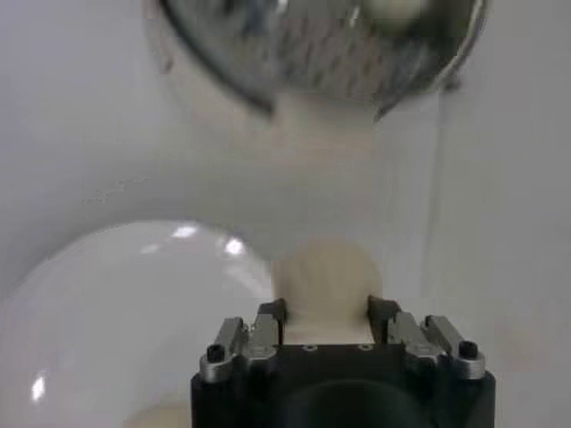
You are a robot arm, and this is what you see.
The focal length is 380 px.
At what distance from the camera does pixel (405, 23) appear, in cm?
37 centimetres.

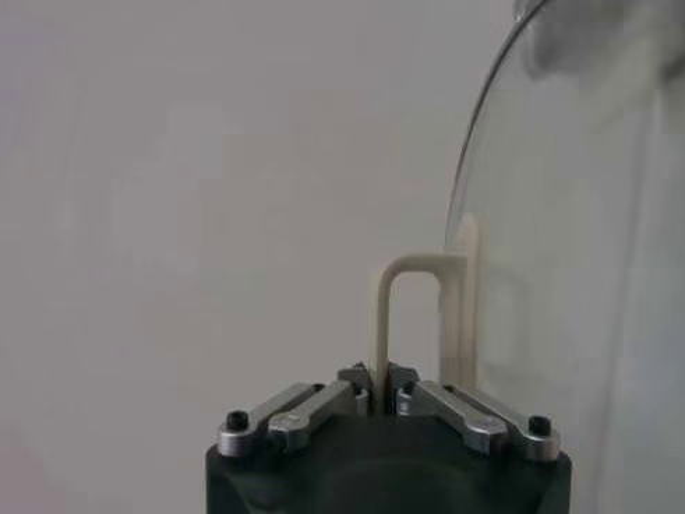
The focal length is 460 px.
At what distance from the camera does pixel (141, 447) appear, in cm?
65 centimetres.

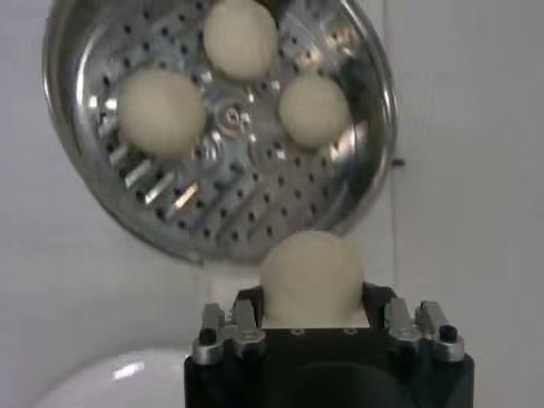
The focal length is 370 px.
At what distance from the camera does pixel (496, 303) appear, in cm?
61 centimetres.

